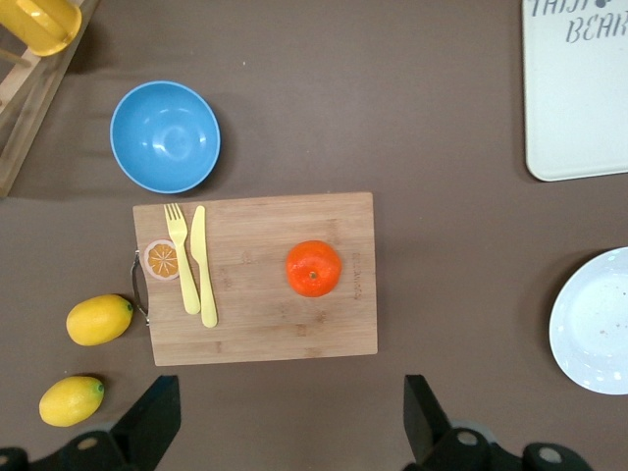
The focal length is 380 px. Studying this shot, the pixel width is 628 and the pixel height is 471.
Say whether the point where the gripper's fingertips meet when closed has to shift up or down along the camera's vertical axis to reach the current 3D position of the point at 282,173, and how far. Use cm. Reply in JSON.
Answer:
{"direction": "up", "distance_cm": 15.4}

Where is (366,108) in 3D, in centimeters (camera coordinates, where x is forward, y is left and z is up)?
(51.1, -6.6, 17.7)

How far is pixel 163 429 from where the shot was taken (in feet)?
0.44

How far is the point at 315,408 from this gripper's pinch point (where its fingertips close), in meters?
0.46

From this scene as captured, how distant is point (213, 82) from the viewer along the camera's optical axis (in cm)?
50.3

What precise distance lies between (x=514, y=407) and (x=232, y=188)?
54.3 cm

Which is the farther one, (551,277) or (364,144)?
(551,277)

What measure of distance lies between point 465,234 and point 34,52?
58.7 cm

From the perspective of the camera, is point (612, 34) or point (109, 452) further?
point (612, 34)

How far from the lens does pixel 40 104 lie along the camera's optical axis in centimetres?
48.6

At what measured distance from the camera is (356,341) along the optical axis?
1.811 ft

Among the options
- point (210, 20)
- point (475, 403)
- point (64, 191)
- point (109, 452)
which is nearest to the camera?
point (109, 452)

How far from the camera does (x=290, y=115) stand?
51.1 cm

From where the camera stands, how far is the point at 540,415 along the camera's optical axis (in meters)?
0.59

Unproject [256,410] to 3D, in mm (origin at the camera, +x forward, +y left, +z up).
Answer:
(581, 93, -262)

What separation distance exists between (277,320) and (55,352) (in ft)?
1.11

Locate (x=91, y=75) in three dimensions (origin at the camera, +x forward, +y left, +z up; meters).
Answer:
(0.499, 0.299, 0.218)

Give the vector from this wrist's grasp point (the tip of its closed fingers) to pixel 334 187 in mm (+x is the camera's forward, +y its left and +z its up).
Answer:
(364, -34, 134)

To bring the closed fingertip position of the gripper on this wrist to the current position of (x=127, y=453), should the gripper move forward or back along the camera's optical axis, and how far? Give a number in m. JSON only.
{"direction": "back", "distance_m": 0.055}

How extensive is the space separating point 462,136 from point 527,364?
1.174 feet

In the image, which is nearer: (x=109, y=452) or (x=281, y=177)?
(x=109, y=452)

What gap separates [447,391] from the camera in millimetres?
581

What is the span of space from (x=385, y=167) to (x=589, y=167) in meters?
0.29

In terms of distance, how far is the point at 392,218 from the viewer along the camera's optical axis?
1.760 ft

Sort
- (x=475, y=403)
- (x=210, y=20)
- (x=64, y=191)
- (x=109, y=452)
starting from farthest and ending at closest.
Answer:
(x=475, y=403), (x=64, y=191), (x=210, y=20), (x=109, y=452)

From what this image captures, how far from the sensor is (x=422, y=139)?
51.9 centimetres

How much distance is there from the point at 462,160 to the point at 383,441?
442 mm
